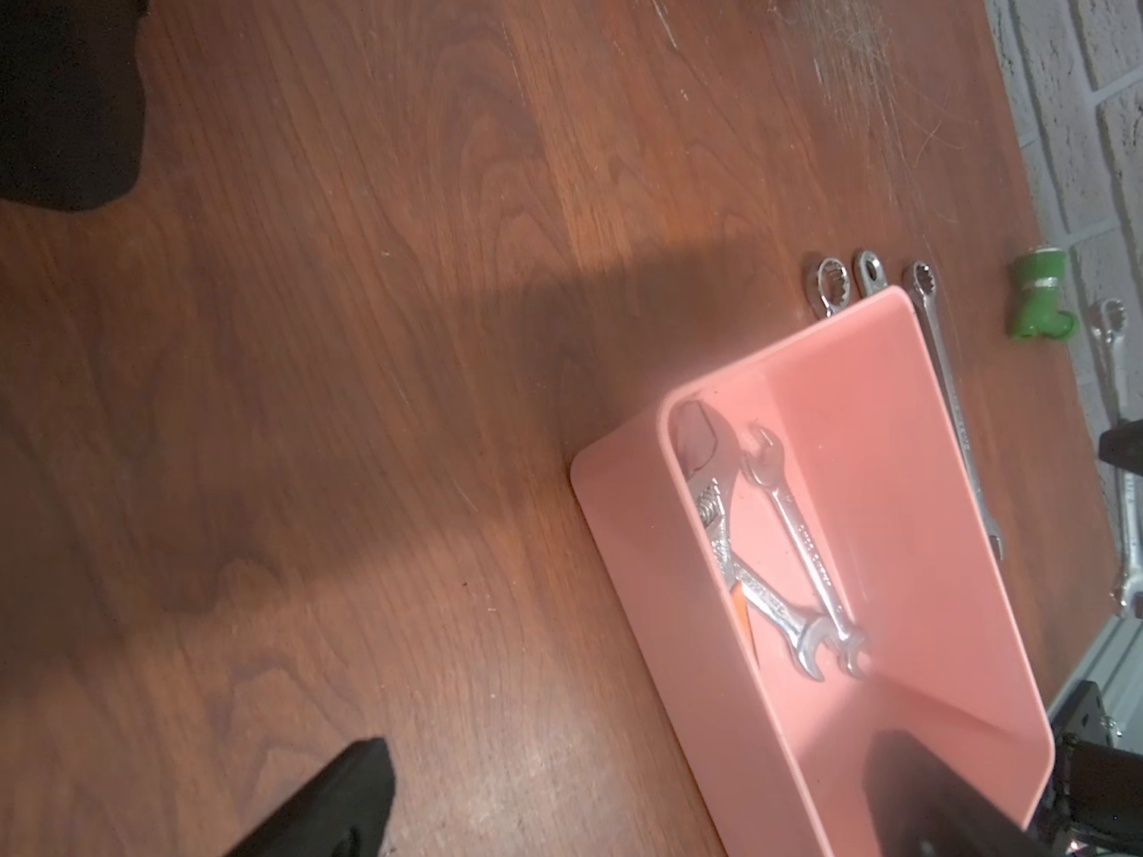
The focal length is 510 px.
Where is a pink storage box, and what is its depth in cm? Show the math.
Position in the image: (839, 387)
Endpoints: (658, 691), (990, 553)
Span in pixels = √((990 − 658)² + (691 − 553)²) = 360 px
Real span ≈ 16.8 cm
Distance from the camera = focal length × real span ÷ span in pixels = 510 × 16.8 ÷ 360 = 23.8 cm
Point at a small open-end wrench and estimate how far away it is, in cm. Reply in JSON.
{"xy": [764, 466], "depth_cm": 27.7}
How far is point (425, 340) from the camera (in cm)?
19.4
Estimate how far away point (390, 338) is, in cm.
18.8
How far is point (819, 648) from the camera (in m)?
0.286
